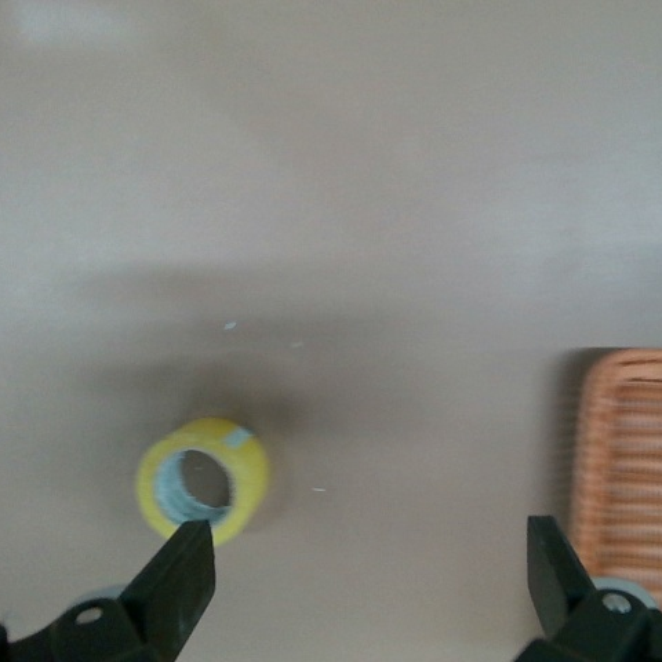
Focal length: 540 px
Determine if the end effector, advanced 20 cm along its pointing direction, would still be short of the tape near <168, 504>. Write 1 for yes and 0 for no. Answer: 1
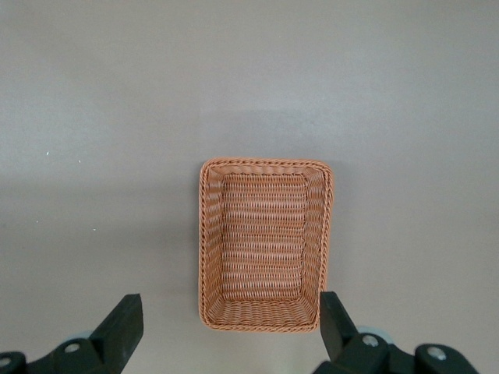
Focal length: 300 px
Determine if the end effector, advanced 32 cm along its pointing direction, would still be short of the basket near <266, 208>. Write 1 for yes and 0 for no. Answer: 1
